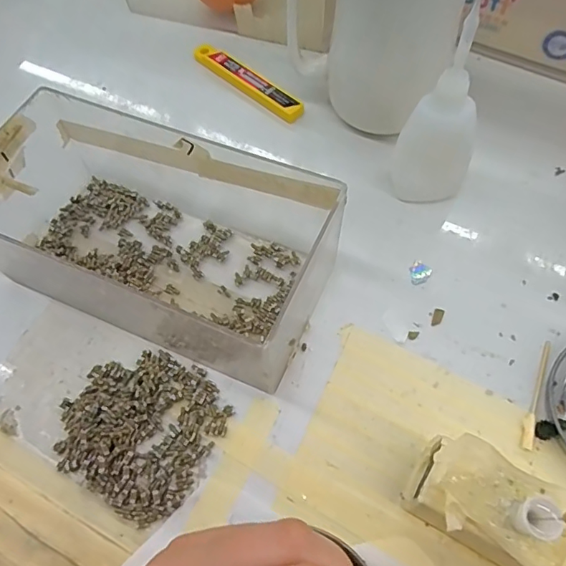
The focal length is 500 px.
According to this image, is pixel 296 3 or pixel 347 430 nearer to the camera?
pixel 347 430

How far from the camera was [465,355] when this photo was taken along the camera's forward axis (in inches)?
10.30

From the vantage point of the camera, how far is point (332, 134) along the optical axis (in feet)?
1.118

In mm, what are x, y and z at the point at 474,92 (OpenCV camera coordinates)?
(132, -131, 346)

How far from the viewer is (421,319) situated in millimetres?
272

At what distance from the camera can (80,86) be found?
0.374 m

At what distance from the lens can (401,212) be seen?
1.008ft

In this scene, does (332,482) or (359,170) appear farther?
(359,170)

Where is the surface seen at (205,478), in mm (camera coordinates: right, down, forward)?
(-37, 93, 237)

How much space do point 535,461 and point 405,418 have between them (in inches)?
2.43

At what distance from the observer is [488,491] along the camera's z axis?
20.0 centimetres

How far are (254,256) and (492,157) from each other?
0.169 metres

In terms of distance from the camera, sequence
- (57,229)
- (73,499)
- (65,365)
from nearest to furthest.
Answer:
(73,499), (65,365), (57,229)

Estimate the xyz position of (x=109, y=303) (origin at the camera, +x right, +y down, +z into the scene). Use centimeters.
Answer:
(-9.6, 1.1, 27.8)

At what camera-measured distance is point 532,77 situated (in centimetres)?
35.9

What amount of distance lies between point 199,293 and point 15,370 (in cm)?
10.6

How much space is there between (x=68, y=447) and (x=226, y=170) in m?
0.159

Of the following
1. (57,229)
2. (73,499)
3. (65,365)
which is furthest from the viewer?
(57,229)

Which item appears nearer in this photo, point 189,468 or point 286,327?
point 189,468

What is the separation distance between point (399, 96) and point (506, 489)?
22.3 cm

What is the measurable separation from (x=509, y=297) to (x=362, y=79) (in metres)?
0.157

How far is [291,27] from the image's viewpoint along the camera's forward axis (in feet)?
1.013

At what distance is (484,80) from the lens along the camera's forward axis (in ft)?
1.153
